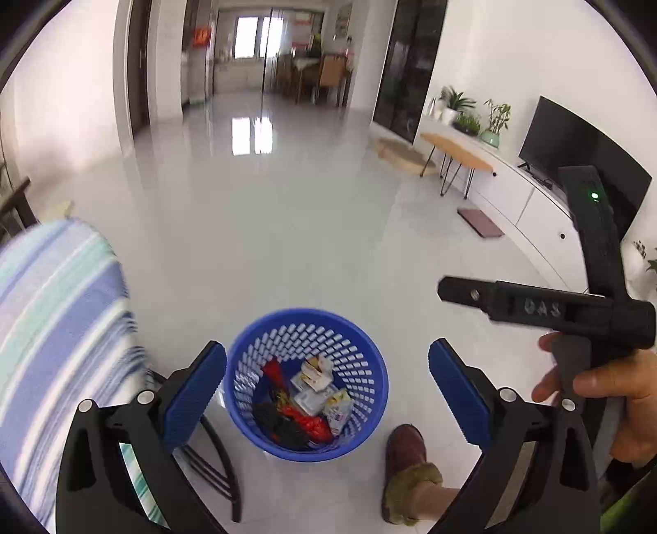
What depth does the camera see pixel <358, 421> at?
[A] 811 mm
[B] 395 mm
[B]
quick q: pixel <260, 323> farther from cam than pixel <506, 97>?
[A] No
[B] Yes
[A]
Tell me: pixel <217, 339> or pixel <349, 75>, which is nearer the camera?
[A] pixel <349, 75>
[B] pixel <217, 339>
[B]
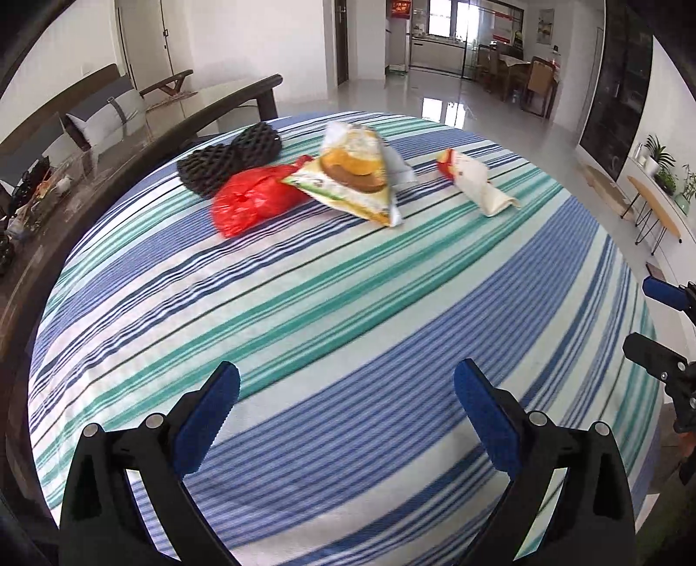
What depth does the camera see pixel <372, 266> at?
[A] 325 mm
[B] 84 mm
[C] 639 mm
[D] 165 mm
[D]
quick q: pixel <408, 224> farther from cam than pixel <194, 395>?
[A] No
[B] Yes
[B]
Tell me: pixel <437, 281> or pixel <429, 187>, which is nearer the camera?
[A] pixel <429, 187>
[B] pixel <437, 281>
[B]
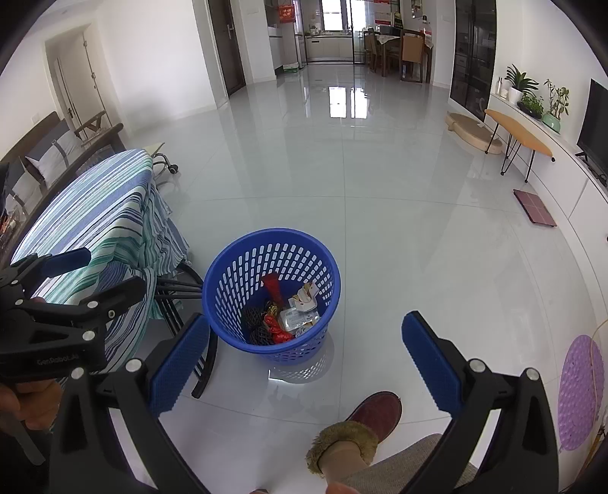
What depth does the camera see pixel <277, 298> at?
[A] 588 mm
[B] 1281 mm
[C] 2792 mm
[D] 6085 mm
[A]
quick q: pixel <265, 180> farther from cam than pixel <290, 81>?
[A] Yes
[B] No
[B]
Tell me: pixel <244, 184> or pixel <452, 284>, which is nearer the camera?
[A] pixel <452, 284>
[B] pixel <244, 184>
[A]
